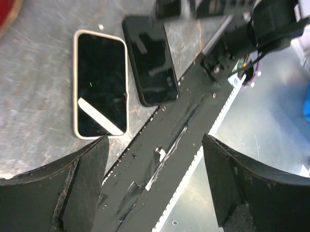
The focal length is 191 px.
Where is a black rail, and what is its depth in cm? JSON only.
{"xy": [165, 145], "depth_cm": 32.2}
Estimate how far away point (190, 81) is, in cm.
36.4
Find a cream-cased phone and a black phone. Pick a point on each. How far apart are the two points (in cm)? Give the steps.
Cream-cased phone: at (100, 92), depth ~ 26.5 cm
Black phone: at (150, 60), depth ~ 31.2 cm
Gap across the image ~ 8.9 cm
Depth gap = 31.2 - 26.5 = 4.7 cm
Straight-line distance = sqrt(gap across the image**2 + depth gap**2) = sqrt(8.9**2 + 4.7**2) = 10.1 cm
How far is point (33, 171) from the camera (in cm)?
8.2
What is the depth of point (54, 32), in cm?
25.2
